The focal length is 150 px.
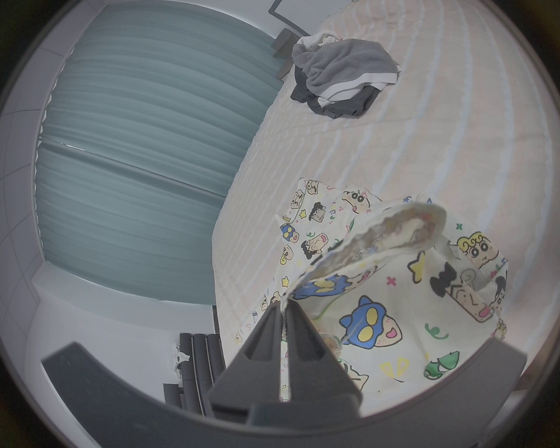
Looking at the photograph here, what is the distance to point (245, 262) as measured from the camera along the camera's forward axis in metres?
0.551

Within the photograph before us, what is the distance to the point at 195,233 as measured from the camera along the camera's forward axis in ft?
4.907

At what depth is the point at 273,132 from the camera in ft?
2.284

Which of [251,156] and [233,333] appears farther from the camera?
[251,156]

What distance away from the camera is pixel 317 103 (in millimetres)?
395

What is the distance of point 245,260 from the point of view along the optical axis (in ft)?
1.824

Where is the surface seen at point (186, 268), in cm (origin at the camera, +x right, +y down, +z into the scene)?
(-114.5, 54.6, 163.5)

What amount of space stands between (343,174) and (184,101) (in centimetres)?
143.1

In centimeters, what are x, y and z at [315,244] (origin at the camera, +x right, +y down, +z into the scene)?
(6.9, 3.8, 28.3)

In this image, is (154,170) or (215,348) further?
(215,348)

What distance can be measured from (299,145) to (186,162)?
1.169m

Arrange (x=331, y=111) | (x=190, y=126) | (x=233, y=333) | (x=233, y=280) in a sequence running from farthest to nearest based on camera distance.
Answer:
(x=190, y=126) → (x=233, y=280) → (x=233, y=333) → (x=331, y=111)

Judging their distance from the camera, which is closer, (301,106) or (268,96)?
(301,106)

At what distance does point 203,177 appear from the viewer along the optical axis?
127.6cm

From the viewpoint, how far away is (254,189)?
687 millimetres

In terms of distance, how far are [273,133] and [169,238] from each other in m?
1.471

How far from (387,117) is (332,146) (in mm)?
136

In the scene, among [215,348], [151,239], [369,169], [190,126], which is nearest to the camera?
[369,169]

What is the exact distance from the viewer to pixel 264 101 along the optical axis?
116.8cm

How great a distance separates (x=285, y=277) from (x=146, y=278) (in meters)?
2.037

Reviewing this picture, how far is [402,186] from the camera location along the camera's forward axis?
0.178 metres

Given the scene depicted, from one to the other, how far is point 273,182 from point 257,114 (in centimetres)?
110.9

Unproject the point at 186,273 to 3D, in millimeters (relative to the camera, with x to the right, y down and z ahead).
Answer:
(-1165, 612, 1662)
